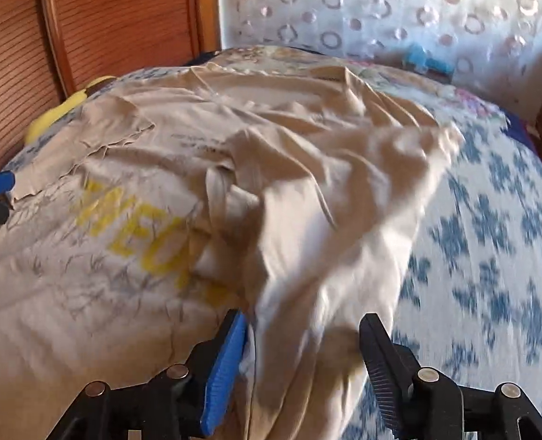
With the spot at (160, 232) as zero, what's the depth of the spot at (159, 45) in inches? A rough figure will do. Say it as you would aloud. Answer: thirty-two inches
Estimate depth: the blue floral sheet @ (498, 236). In inches, please. A rough figure will do. Say it as you would aloud. Answer: six inches
Depth of the spot at (469, 71) from the viewer in inches? A rough figure will do. Say it as you would aloud. Answer: fifty-five inches
I'd like to know the distance between the spot at (469, 71) and the blue floral sheet @ (498, 236). In inches, please. A rough figure will do. Say it as you would aloud. Answer: seventy-six inches
What depth would a depth sensor at the camera report for the spot at (428, 74) in inches? A rough figure will do. Say it as you would aloud. Answer: fifty-six inches
